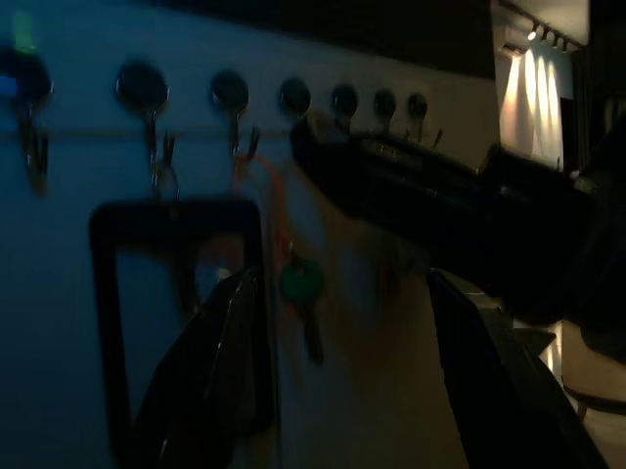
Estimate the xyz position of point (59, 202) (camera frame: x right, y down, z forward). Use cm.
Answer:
(-8.1, -1.0, 12.5)

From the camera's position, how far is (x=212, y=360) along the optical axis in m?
0.075

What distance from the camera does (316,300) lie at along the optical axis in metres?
0.182

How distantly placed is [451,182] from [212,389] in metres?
0.101

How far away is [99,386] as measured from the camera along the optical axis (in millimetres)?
129

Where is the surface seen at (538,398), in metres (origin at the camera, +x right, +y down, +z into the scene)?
(0.038, 0.028, 0.067)

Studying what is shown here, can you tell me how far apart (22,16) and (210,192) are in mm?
78

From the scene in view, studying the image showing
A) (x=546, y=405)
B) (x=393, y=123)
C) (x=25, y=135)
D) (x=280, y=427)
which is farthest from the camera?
(x=393, y=123)

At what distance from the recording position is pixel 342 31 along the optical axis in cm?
23.3

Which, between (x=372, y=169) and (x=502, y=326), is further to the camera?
(x=372, y=169)

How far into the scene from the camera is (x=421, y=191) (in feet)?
0.438

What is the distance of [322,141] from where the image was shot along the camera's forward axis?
5.84 inches

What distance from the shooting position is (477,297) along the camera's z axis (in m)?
0.091

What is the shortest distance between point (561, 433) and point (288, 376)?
125mm

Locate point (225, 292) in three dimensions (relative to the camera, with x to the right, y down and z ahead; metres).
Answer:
(-0.021, 0.014, 0.092)

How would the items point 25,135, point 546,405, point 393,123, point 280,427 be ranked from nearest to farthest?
point 546,405 → point 25,135 → point 280,427 → point 393,123

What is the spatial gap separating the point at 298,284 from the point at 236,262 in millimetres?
32

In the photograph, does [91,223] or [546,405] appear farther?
[91,223]

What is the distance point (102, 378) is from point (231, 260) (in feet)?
0.193

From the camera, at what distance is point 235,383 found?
0.086 m

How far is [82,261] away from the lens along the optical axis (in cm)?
12.8

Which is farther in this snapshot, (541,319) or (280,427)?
(280,427)
